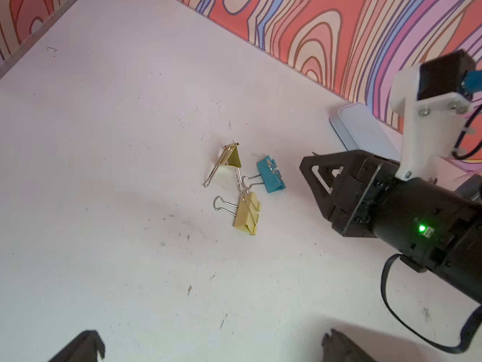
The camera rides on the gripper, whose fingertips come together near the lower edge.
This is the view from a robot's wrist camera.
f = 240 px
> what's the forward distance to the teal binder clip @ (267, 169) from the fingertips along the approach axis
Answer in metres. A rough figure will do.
0.31 metres
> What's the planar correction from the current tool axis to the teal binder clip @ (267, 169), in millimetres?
right 94 millimetres, down 38 millimetres
